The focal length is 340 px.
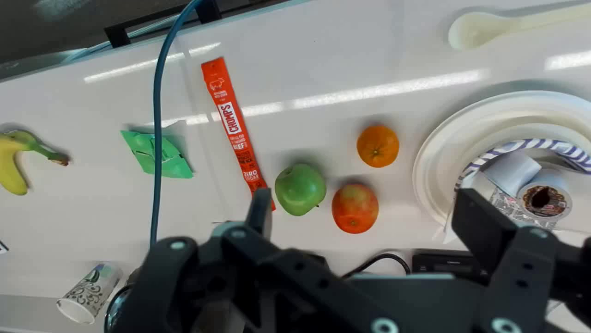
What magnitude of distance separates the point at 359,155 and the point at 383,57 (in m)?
0.121

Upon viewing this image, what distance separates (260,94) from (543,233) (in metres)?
0.381

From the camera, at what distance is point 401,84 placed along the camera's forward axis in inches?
15.65

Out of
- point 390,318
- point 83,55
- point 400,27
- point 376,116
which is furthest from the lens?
point 83,55

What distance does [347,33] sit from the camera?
380mm

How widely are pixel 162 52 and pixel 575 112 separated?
47.6 centimetres

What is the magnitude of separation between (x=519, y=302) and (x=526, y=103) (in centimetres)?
36.4

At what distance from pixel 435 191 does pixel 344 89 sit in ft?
0.621

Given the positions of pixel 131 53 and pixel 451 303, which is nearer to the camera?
pixel 451 303

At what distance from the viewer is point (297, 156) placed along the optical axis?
49.4 cm

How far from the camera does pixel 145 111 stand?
1.688 feet

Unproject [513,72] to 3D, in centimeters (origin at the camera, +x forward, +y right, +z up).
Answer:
(36.1, 23.0, 10.2)

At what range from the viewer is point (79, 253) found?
0.808m

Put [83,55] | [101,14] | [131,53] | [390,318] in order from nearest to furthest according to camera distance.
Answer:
[390,318]
[131,53]
[83,55]
[101,14]

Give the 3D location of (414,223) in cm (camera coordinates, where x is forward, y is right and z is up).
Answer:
(51.0, 17.5, -8.4)

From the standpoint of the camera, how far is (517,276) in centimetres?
8.7

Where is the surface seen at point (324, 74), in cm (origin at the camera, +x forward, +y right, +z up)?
(41.4, 3.2, 11.4)

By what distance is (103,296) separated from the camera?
746 millimetres

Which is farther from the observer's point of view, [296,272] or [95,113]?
[95,113]

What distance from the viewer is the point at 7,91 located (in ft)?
1.842

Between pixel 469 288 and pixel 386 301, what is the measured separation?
0.082ft

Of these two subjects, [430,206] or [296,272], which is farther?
[430,206]

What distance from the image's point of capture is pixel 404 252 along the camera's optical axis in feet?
1.802
